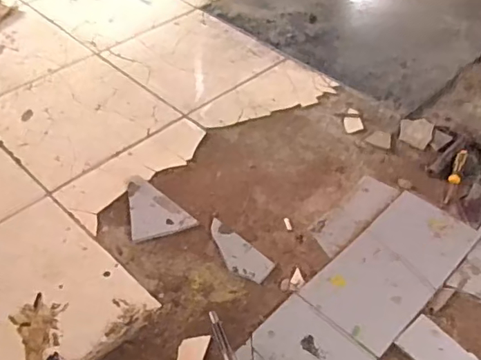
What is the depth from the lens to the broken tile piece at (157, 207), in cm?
110.0
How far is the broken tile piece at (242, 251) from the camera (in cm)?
102.4
